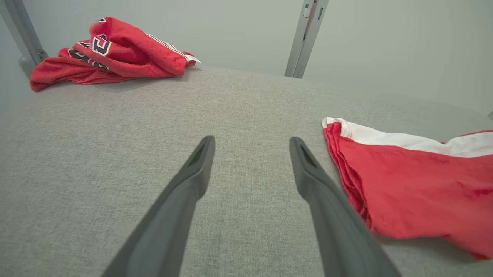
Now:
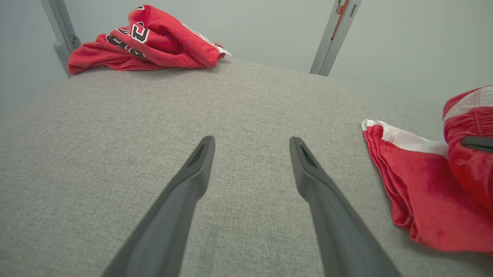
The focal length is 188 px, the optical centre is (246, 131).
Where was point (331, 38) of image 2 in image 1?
[303, 38]
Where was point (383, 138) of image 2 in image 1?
[342, 135]
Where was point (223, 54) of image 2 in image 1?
[193, 62]
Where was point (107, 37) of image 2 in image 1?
[69, 52]
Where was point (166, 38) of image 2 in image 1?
[130, 49]
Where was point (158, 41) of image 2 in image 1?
[121, 53]
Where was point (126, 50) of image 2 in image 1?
[89, 63]
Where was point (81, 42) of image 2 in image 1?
[48, 56]
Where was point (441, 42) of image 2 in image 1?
[404, 39]
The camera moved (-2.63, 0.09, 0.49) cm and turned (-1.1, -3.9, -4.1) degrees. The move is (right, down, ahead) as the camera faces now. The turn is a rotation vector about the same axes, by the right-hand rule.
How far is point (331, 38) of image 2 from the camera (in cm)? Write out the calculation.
Same point in image 1: (303, 38)
Lens distortion: small
Without the rotation = (303, 38) rotated by (1.1, 3.9, 4.1) degrees = (325, 36)
Disparity in x = 325 - 331 = -6 px, too small to triangulate
Depth by eye ≈ 64.3 cm
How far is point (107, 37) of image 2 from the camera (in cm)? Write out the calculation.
Same point in image 1: (69, 52)
Lens distortion: too large to triangulate
Depth by eye ≈ 30.6 cm
